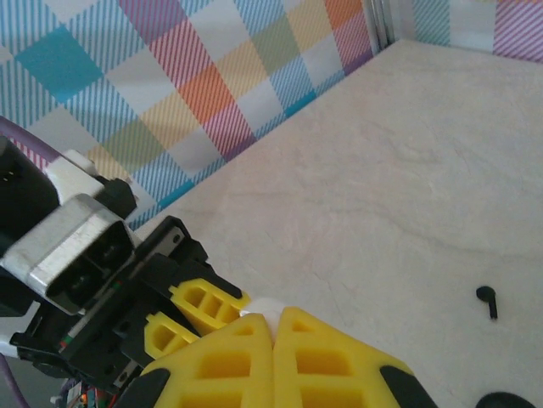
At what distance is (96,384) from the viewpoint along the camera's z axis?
189mm

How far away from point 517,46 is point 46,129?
31.27 inches

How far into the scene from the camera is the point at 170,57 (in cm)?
59.5

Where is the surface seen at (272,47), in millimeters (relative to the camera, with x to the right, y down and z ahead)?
(11, -320, 674)

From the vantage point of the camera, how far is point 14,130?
0.17 metres

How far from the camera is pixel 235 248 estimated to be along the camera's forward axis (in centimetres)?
52.6

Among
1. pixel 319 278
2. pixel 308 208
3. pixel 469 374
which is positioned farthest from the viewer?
pixel 308 208

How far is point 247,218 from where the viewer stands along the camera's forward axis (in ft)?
1.84

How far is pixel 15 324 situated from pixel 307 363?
0.40 m

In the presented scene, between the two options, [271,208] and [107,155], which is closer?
[271,208]

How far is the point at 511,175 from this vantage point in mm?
409

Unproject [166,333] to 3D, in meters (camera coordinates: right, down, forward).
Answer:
(-0.052, 0.066, 0.171)

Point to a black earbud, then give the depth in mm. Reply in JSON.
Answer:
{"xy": [486, 300], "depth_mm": 328}

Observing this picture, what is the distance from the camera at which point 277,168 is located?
61.0cm

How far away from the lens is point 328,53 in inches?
29.13

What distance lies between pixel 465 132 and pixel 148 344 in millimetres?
503

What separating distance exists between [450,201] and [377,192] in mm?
95

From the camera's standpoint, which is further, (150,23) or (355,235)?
(150,23)
